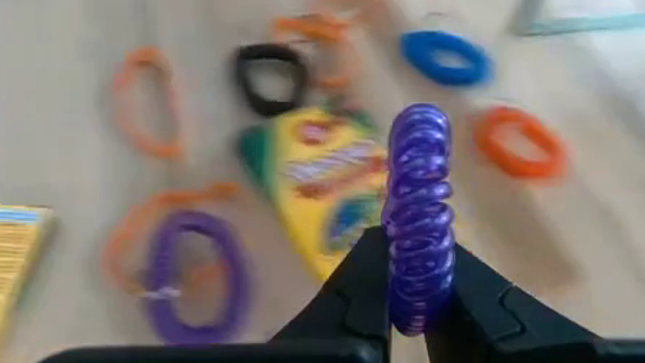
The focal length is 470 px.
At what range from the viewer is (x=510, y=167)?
0.26m

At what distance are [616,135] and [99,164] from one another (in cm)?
30.5

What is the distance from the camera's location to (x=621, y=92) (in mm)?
308

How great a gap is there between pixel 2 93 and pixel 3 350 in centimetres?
14.2

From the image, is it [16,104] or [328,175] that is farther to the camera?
[16,104]

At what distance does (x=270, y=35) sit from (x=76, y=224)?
0.17 meters

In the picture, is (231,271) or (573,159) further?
(573,159)

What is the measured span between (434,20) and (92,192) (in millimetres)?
254

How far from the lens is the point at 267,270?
0.703 ft

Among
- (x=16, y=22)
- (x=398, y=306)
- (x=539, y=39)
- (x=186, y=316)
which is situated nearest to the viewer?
(x=398, y=306)

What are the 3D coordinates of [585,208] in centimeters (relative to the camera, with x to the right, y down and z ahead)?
(14.7, 1.5, 24.7)

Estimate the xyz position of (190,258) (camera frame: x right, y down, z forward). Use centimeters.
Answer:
(-5.8, 3.4, 21.2)

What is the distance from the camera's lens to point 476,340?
6.2 cm

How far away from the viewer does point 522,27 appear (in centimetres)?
33.6

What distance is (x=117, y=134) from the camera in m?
0.25

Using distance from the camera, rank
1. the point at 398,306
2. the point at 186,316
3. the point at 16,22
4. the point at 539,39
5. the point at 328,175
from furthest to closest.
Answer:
the point at 539,39 → the point at 16,22 → the point at 328,175 → the point at 186,316 → the point at 398,306

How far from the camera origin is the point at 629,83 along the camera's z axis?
12.44 inches

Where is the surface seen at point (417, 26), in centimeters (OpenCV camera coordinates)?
(7.0, -11.4, 33.1)

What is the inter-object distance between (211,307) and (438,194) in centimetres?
14.9

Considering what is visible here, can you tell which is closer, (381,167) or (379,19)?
(381,167)

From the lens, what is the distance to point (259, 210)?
23.2cm

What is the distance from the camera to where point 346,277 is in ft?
0.26

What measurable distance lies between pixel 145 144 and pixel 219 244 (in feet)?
0.25
